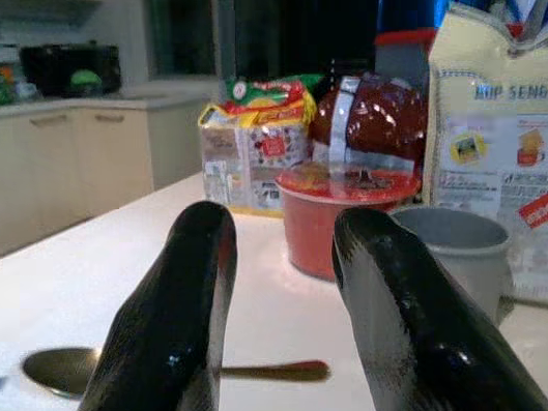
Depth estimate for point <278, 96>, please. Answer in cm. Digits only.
55.4

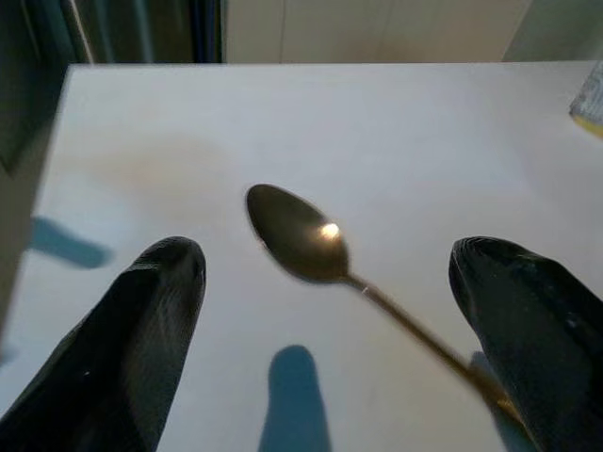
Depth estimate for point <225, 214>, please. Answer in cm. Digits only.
19.9

